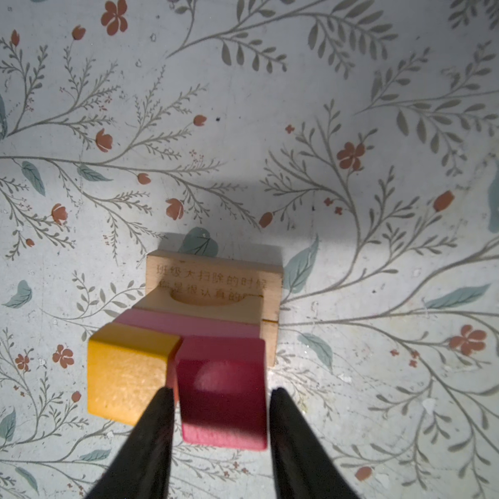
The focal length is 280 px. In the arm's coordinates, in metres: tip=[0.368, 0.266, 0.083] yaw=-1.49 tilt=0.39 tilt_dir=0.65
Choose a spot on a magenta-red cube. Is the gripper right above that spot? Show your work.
Magenta-red cube: at (222, 401)
Spot straight below the gripper: (219, 403)
Offset right in the picture ≈ 0.002 m
Offset up in the picture ≈ 0.005 m
Picture right, in the arm's axes = (cos(yaw), sin(yaw)) = (cos(-1.49), sin(-1.49)) = (0.081, -0.997)
Picture up, in the arm's axes = (-sin(yaw), cos(yaw)) = (0.997, 0.081)
Move = offset right × picture right + offset up × picture up = 0.002 × (0.081, -0.997) + 0.005 × (0.997, 0.081) = (0.005, -0.002) m
Target = tip + move = (0.368, 0.266) + (0.005, -0.002) = (0.373, 0.264) m
Distance to move = √(0.005² + (-0.002)²) = 0.005 m
Lined up (within 0.02 m)? 0.005 < 0.02, so yes
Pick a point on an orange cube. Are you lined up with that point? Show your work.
Orange cube: at (127, 371)
Spot straight below the gripper: (219, 403)
Offset right in the picture ≈ -0.032 m
Offset up in the picture ≈ 0.009 m
Picture right, in the arm's axes = (cos(yaw), sin(yaw)) = (cos(-1.49), sin(-1.49)) = (0.081, -0.997)
Picture up, in the arm's axes = (-sin(yaw), cos(yaw)) = (0.997, 0.081)
Move = offset right × picture right + offset up × picture up = -0.032 × (0.081, -0.997) + 0.009 × (0.997, 0.081) = (0.006, 0.033) m
Target = tip + move = (0.368, 0.266) + (0.006, 0.033) = (0.374, 0.299) m
Distance to move = √(0.006² + 0.033²) = 0.034 m
Lined up (within 0.02 m)? 0.034 ≥ 0.02, so no
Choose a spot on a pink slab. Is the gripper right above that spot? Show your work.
Pink slab: at (187, 323)
Spot straight below the gripper: (219, 403)
Offset right in the picture ≈ -0.018 m
Offset up in the picture ≈ 0.017 m
Picture right, in the arm's axes = (cos(yaw), sin(yaw)) = (cos(-1.49), sin(-1.49)) = (0.081, -0.997)
Picture up, in the arm's axes = (-sin(yaw), cos(yaw)) = (0.997, 0.081)
Move = offset right × picture right + offset up × picture up = -0.018 × (0.081, -0.997) + 0.017 × (0.997, 0.081) = (0.015, 0.019) m
Target = tip + move = (0.368, 0.266) + (0.015, 0.019) = (0.383, 0.285) m
Distance to move = √(0.015² + 0.019²) = 0.024 m
Lined up (within 0.02 m)? 0.024 ≥ 0.02, so no
